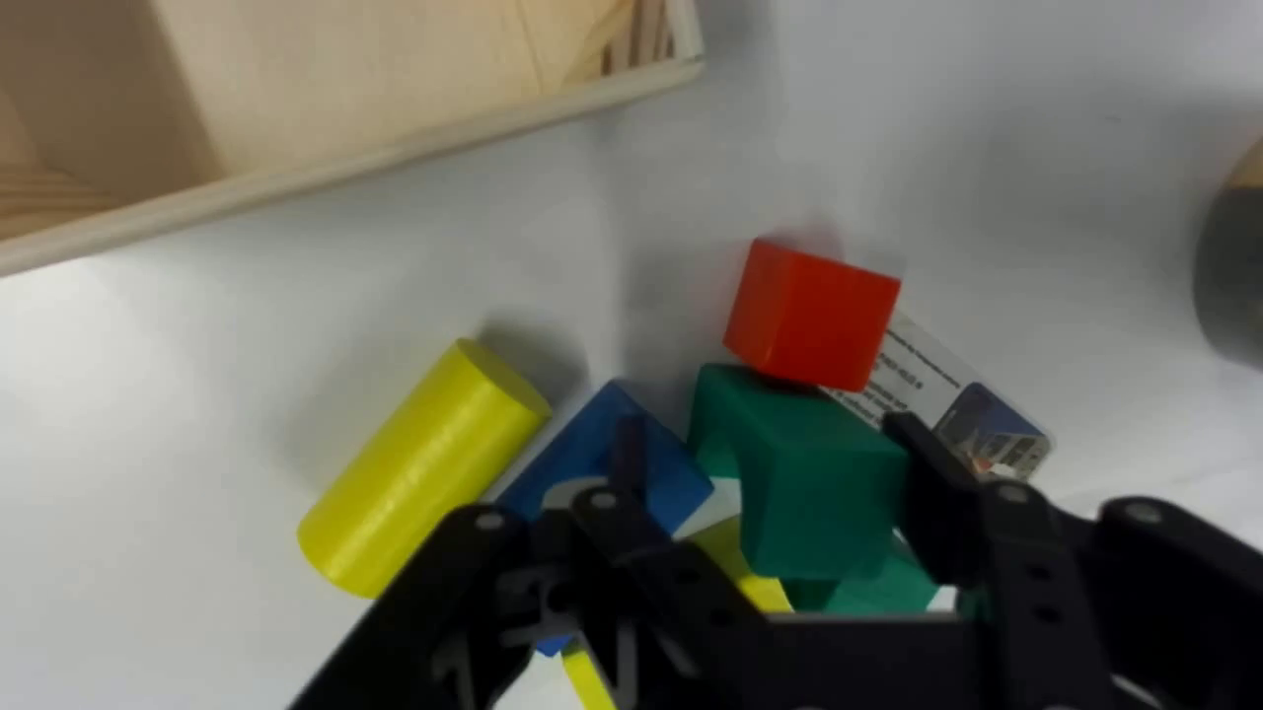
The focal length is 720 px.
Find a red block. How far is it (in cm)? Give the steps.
Location: (813, 307)
Edges: (736, 297), (881, 342)
Size in pixels = √((881 - 736)² + (342 - 297)²) = 152 px
Actual size ≈ 3.8 cm
Depth = focal length · actual size / size in pixels = 720 · 3.8 / 152 = 18.0 cm
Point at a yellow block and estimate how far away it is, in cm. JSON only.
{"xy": [471, 415], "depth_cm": 15.9}
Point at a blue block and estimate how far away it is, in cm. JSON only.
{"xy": [572, 460], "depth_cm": 17.2}
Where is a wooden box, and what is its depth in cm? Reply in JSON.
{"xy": [194, 106], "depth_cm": 15.4}
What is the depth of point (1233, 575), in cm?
10.0
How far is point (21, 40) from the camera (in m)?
0.145
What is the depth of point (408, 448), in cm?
15.9
